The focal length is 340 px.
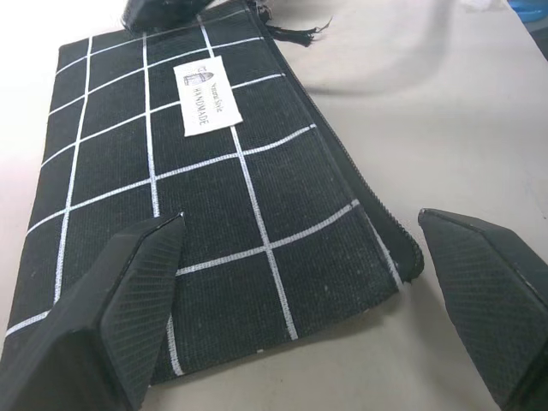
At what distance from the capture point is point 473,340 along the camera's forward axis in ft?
0.247

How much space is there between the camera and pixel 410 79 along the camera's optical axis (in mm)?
178

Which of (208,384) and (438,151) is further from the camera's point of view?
(438,151)

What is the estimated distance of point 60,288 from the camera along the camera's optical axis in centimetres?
10.5

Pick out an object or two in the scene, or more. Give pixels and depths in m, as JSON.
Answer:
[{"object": "small white label", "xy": [204, 83], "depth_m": 0.152}]

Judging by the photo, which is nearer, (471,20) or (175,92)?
(175,92)

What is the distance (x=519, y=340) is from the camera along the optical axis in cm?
6.1

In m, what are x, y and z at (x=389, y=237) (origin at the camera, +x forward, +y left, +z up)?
(0.101, -0.034, -0.010)

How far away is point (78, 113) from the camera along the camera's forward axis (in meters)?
0.159

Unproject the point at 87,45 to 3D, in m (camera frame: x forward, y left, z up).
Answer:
(0.197, 0.110, 0.094)

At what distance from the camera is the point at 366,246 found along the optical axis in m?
0.099

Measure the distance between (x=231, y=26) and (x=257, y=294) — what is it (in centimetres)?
15.1

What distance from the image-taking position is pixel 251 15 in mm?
188

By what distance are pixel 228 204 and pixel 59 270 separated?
0.059m

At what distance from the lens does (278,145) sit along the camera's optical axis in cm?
12.4

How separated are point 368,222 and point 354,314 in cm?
2.8

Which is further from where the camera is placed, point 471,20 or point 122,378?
point 471,20

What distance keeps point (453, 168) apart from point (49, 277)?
0.154 m
